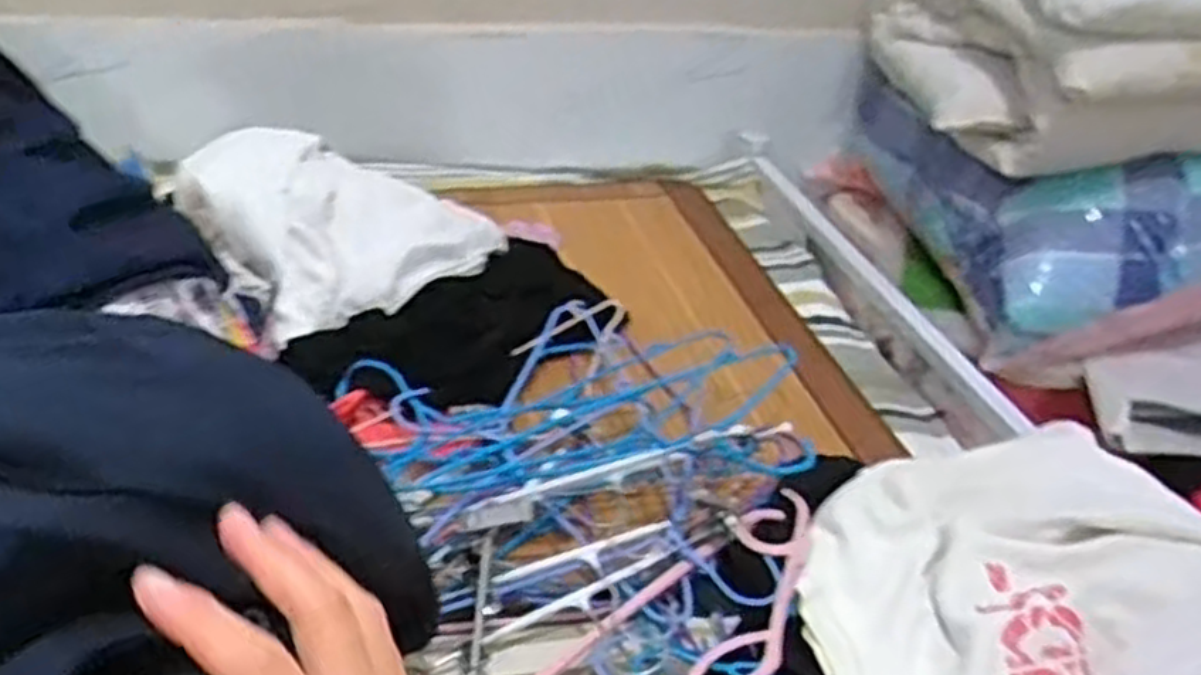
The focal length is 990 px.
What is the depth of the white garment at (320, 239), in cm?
108.1
